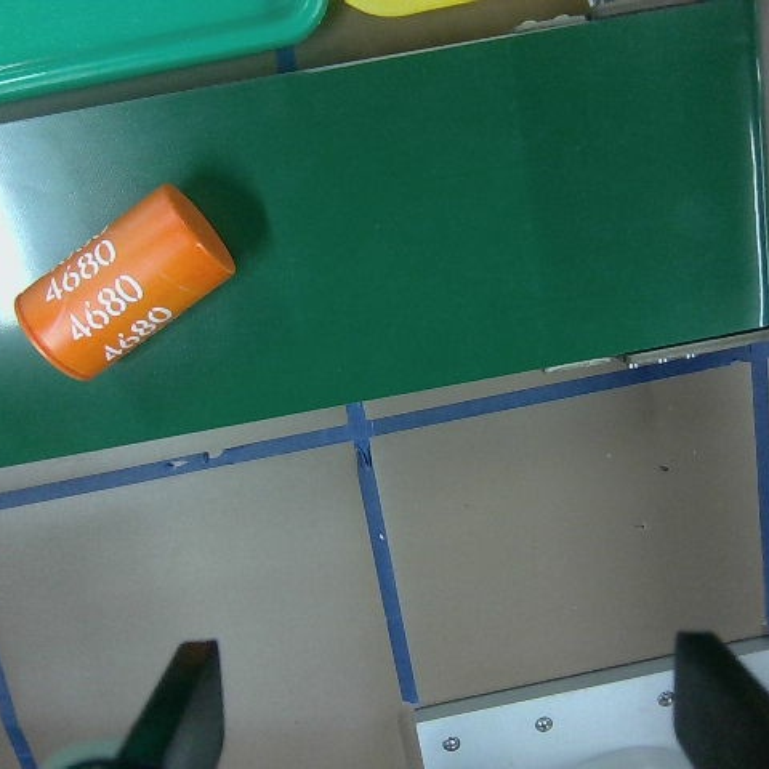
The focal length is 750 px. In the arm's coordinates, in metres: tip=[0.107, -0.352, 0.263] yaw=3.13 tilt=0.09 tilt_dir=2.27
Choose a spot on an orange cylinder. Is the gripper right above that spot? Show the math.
Orange cylinder: pixel (157, 260)
Going straight down, the gripper lands at: (383, 404)
Offset right in the image ≈ -0.095 m
Offset up in the image ≈ 0.084 m
Image right, in the arm's axes = (cos(yaw), sin(yaw)) = (cos(3.13), sin(3.13)) = (-1.000, 0.012)
Image up, in the arm's axes = (-sin(yaw), cos(yaw)) = (-0.012, -1.000)
Move = offset right × image right + offset up × image up = -0.095 × (-1.000, 0.012) + 0.084 × (-0.012, -1.000) = (0.094, -0.085) m
Goal = tip + move = (0.107, -0.352) + (0.094, -0.085) = (0.201, -0.437) m
Distance to move = √(0.094² + (-0.085)²) = 0.127 m
Lined up (within 0.02 m)? 0.127 ≥ 0.02, so no
